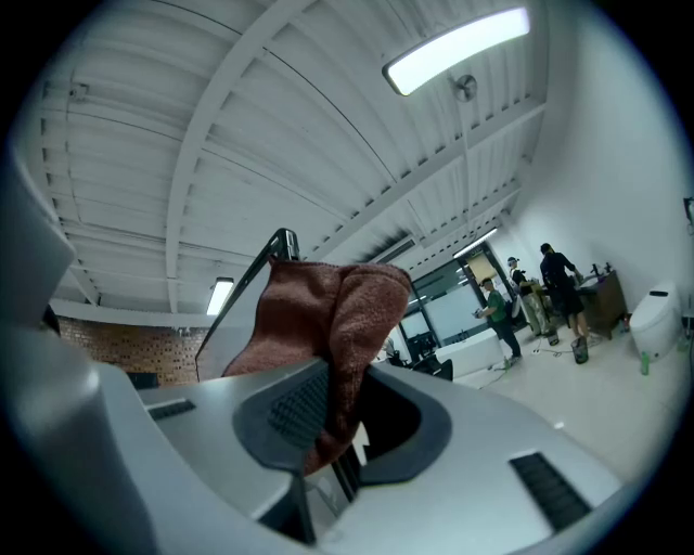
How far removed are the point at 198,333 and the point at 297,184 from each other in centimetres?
299.0

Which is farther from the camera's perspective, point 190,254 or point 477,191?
point 477,191

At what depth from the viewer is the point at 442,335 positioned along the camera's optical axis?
4.289 metres

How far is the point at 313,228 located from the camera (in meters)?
1.922

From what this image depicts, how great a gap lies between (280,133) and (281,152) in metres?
0.145

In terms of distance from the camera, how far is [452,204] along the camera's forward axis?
2290mm

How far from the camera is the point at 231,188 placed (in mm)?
1111

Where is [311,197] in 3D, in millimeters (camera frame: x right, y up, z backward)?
(-299, 753, -1516)

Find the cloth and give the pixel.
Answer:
(326,326)

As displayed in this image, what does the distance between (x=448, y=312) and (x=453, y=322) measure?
0.327 metres

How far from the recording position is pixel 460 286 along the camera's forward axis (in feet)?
13.661

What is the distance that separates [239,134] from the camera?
0.789 m

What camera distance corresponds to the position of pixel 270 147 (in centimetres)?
96.2

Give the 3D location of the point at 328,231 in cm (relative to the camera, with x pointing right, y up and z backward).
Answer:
(-18.4, 55.5, -207.1)

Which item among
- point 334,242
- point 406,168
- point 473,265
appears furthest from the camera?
point 473,265

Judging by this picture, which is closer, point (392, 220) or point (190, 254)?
point (190, 254)

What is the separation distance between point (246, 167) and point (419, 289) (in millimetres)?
5197

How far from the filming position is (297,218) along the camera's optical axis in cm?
169.6
